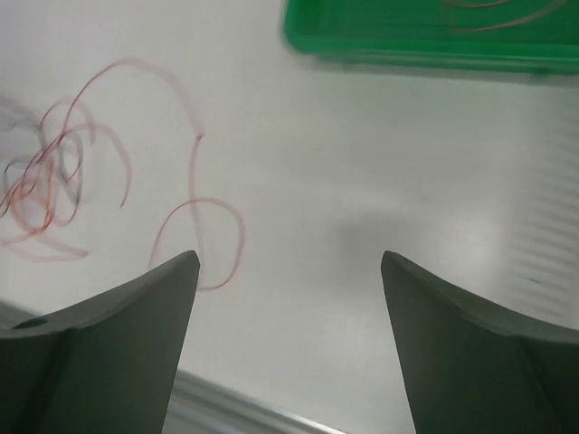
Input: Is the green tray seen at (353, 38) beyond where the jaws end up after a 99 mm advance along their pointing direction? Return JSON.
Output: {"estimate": true}
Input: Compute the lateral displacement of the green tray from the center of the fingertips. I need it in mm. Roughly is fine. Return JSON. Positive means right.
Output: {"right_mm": 49}
